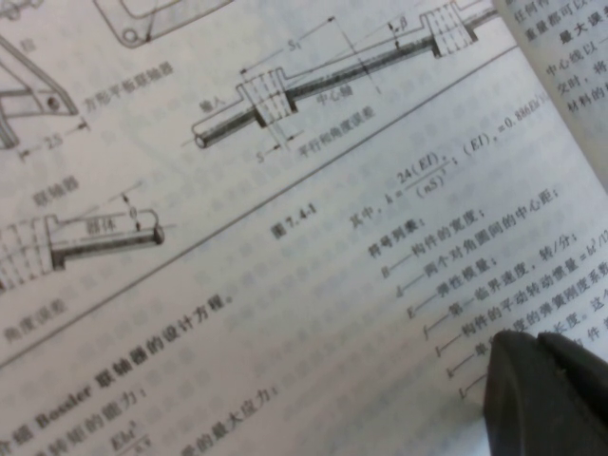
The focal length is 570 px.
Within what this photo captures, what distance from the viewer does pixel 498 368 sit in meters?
0.107

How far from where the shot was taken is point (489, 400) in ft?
0.370

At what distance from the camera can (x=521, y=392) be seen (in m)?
0.088

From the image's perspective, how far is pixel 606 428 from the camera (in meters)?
0.078

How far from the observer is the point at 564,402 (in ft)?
0.277

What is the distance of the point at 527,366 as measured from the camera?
9.6 cm
